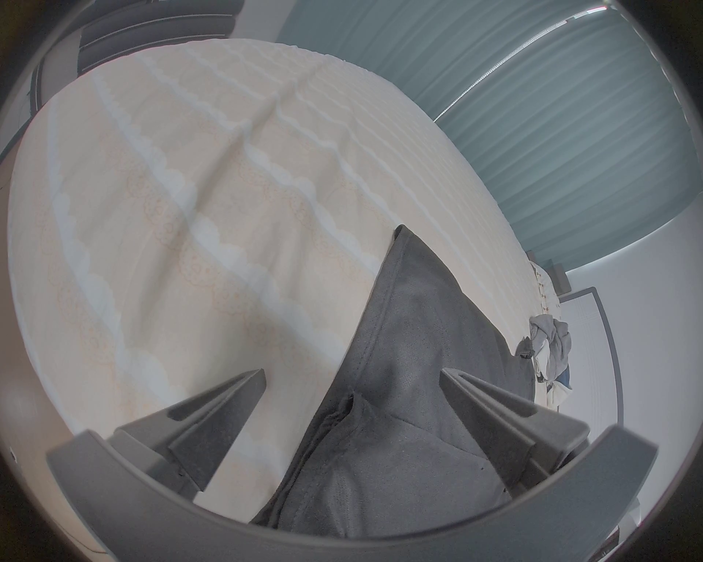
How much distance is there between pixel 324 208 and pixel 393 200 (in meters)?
0.10

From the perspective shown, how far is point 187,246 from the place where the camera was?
0.09 metres

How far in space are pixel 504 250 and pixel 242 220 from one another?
719 millimetres

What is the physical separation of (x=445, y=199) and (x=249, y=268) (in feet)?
1.20

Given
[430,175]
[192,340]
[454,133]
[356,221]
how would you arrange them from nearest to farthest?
1. [192,340]
2. [356,221]
3. [430,175]
4. [454,133]

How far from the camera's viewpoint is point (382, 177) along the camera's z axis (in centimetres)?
22.3

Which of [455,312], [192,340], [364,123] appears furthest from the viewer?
[364,123]

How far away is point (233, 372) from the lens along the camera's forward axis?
8.3 centimetres

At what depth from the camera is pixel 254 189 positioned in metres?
0.12

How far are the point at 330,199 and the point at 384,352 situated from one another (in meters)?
0.14

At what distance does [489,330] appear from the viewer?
234 mm

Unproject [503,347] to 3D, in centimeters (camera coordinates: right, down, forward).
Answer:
(25.4, 10.9, 25.1)

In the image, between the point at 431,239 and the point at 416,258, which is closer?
the point at 416,258

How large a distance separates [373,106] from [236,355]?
1.703ft

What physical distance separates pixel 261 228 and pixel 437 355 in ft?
0.58

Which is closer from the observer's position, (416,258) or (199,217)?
(199,217)

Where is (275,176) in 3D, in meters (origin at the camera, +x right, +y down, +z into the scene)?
(-0.060, -0.084, 0.136)

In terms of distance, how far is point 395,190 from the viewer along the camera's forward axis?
0.23m

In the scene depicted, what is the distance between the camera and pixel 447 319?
0.18 metres

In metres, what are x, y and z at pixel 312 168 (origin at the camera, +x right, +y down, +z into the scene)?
(-0.035, -0.104, 0.158)

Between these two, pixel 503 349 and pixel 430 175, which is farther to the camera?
pixel 430 175

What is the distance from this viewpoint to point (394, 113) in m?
0.40

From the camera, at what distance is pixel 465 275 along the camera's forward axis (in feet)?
0.87
